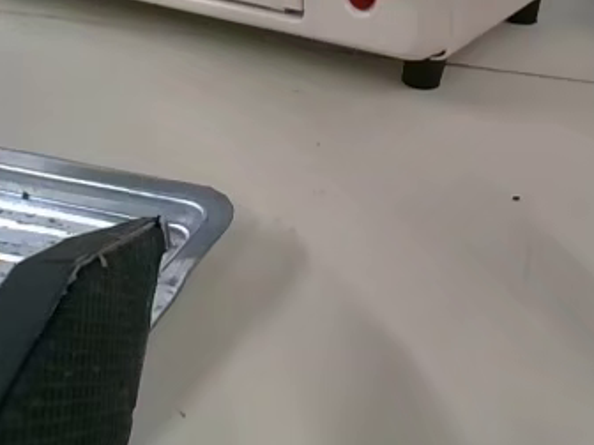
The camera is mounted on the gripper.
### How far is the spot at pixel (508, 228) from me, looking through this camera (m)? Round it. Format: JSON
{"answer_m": 0.21}

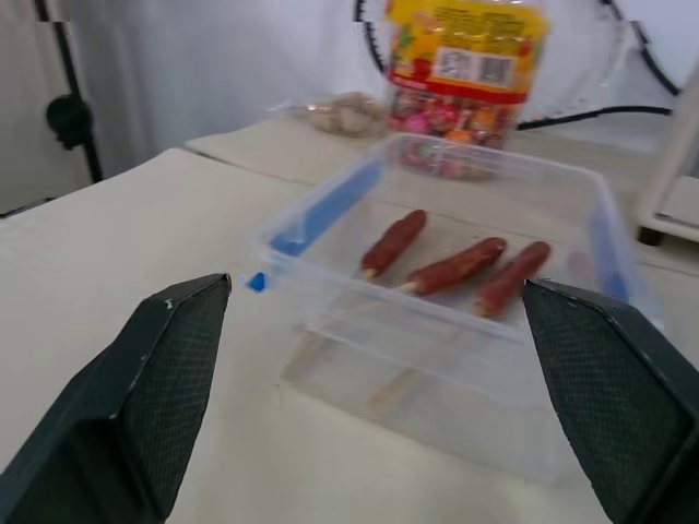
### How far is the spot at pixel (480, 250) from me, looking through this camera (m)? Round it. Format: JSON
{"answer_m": 0.26}

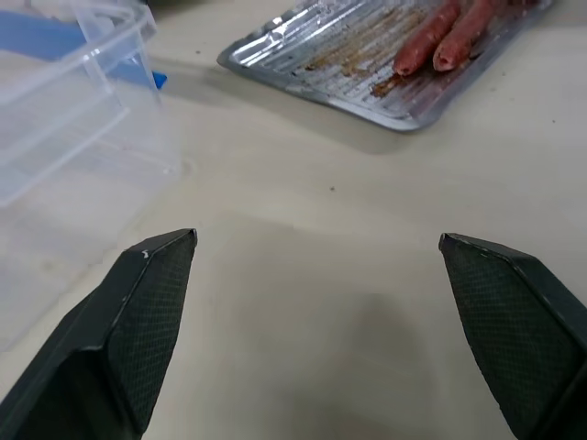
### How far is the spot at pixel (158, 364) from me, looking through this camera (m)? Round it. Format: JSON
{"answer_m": 0.07}

